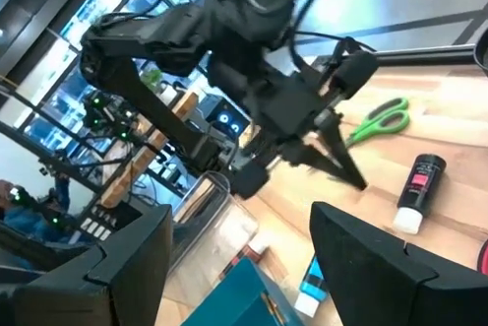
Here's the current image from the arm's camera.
Input: Check the length of the black paint bottle. I need it in millimetres.
Output: Approx. 104 millimetres.
Input: What's the range from the camera to the black paint bottle? I need it in millimetres.
Output: Approx. 378 millimetres.
